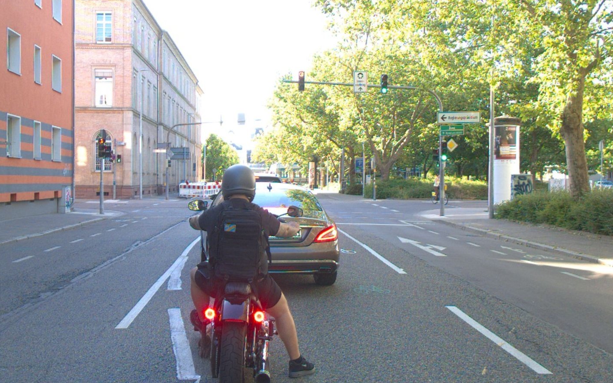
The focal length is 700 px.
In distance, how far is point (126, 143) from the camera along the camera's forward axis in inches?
1865

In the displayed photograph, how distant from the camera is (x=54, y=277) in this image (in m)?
11.2

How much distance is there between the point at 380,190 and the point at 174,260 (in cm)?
4320

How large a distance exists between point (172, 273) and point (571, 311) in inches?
235

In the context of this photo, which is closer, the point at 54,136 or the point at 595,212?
the point at 595,212

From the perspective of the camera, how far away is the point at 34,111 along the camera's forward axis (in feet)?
83.3

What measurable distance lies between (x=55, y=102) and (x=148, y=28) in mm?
27628

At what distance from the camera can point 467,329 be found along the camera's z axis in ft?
24.5

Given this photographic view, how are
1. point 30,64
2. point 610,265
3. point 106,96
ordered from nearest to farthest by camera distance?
point 610,265
point 30,64
point 106,96

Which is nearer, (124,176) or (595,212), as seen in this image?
(595,212)

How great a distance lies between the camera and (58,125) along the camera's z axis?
28.4 metres

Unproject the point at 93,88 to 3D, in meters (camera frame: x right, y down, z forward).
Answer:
(-14.72, -6.75, 47.40)

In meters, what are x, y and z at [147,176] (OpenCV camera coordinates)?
(-12.51, -1.11, 54.50)

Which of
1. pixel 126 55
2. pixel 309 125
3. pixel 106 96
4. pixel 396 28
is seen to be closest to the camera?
pixel 396 28

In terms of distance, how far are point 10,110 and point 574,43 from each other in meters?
17.6

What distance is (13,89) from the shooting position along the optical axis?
76.0ft

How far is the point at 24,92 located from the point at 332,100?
38.6 metres

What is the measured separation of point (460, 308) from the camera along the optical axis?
28.1 ft

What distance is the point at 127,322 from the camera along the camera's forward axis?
745 cm

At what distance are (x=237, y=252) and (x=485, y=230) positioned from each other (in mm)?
18025

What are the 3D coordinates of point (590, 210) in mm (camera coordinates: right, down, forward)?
(7655, 486, 19258)

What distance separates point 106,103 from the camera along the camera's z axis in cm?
5332

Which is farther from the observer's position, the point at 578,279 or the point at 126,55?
the point at 126,55
